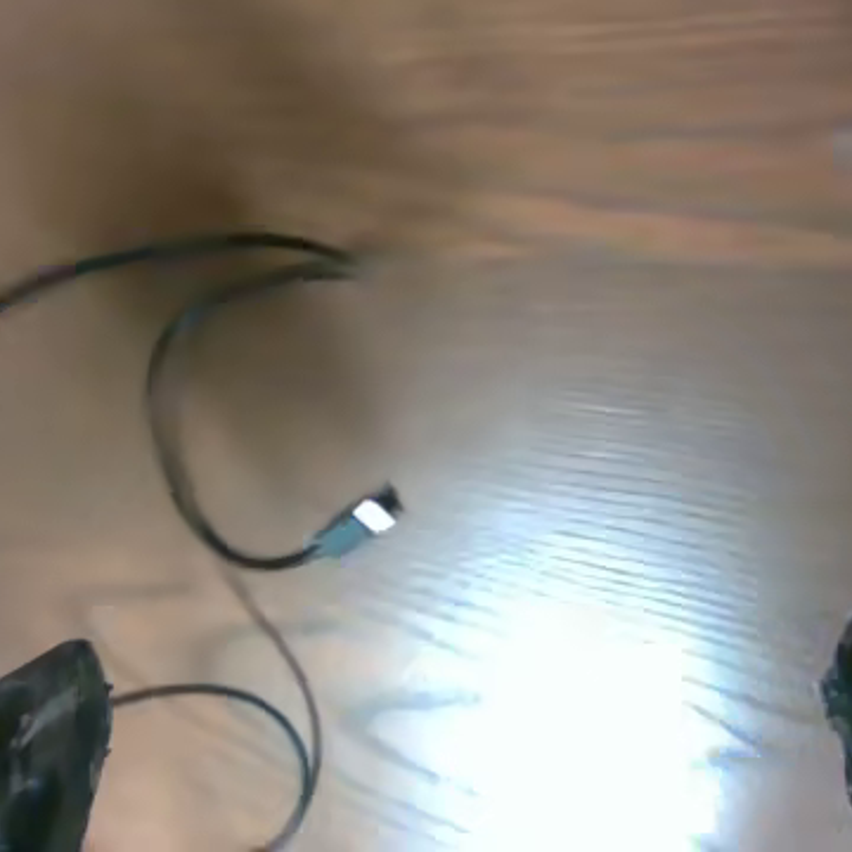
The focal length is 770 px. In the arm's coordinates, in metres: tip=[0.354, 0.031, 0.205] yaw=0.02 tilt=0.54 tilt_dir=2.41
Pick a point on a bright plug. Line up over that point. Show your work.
Bright plug: at (368, 514)
Spot straight below the gripper: (677, 479)
Offset right in the picture ~ -0.138 m
Offset up in the picture ~ -0.026 m
Picture right, in the arm's axes = (cos(yaw), sin(yaw)) = (cos(0.02), sin(0.02)) = (1.000, 0.020)
Picture up, in the arm's axes = (-sin(yaw), cos(yaw)) = (-0.020, 1.000)
Move = offset right * picture right + offset up * picture up = -0.138 * (1.000, 0.020) + (-0.026) * (-0.020, 1.000) = (-0.137, -0.029) m
Goal = tip + move = (0.354, 0.031) + (-0.137, -0.029) = (0.217, 0.002) m
Length of the move = sqrt((-0.137)**2 + (-0.029)**2) = 0.140 m
Lined up to begin with (within 0.02 m)? 0.140 >= 0.02, so no
